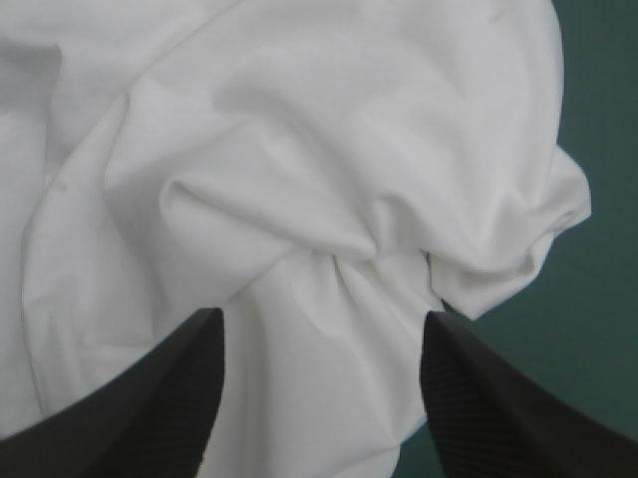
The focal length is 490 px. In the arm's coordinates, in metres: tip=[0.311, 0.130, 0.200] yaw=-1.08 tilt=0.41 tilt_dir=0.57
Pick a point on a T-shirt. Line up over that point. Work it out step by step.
T-shirt: at (299, 179)
Where the gripper would land: (327, 293)
Gap right in the picture ≈ -0.014 m
Gap up in the picture ≈ 0.053 m
Picture right, in the arm's axes = (cos(yaw), sin(yaw)) = (cos(-1.08), sin(-1.08)) = (0.471, -0.882)
Picture up, in the arm's axes = (-sin(yaw), cos(yaw)) = (0.882, 0.471)
Move = gap right · picture right + gap up · picture up = -0.014 · (0.471, -0.882) + 0.053 · (0.882, 0.471) = (0.040, 0.037) m
Goal = tip + move = (0.311, 0.130) + (0.040, 0.037) = (0.351, 0.167) m
Length of the move = √(0.040² + 0.037²) = 0.054 m
Lined up before the move (within 0.02 m)? 0.054 ≥ 0.02, so no
